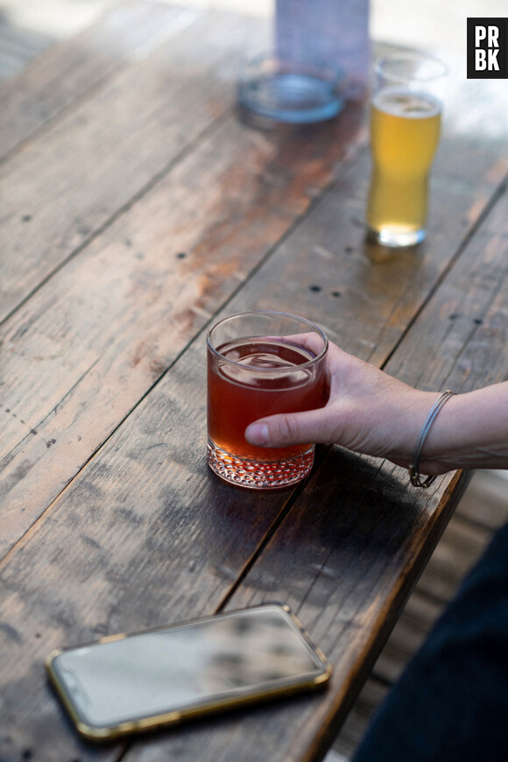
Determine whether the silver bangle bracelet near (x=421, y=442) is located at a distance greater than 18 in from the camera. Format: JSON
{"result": true}
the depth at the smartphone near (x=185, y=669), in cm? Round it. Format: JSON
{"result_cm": 71}
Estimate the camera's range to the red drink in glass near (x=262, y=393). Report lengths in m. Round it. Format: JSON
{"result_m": 0.80}
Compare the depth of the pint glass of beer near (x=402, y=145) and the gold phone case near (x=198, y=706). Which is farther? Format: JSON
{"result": "pint glass of beer"}
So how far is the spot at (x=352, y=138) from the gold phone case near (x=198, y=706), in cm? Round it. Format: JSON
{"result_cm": 77}
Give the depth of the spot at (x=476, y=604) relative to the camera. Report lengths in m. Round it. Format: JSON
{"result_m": 0.73}
